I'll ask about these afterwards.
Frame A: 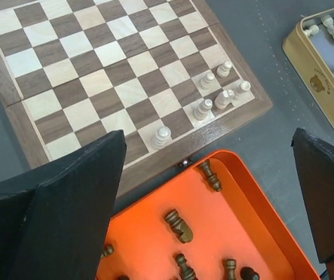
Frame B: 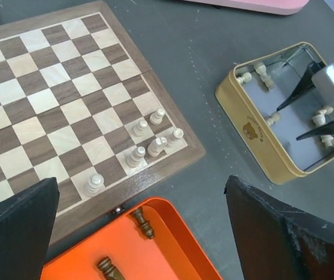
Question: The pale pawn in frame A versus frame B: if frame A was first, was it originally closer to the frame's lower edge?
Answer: No.

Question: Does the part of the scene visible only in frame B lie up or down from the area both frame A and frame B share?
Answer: Up.

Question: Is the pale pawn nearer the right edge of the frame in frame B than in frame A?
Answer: No.

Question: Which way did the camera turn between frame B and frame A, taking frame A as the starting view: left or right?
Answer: Right.

